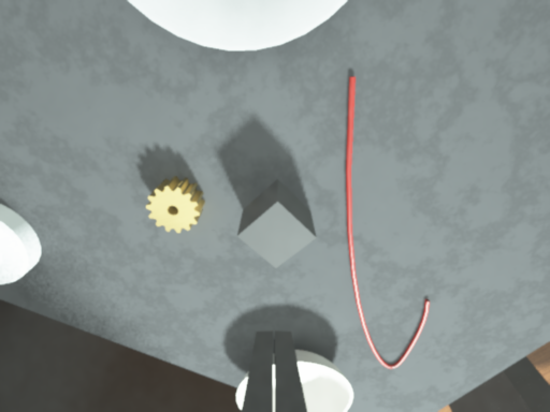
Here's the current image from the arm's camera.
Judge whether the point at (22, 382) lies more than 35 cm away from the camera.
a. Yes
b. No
a
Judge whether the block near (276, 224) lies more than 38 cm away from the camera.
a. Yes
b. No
b
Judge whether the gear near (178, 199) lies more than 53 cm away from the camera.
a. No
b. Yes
a
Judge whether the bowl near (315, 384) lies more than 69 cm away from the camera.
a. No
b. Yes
a
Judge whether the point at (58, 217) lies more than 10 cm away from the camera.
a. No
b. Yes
b
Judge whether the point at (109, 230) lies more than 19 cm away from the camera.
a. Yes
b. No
a
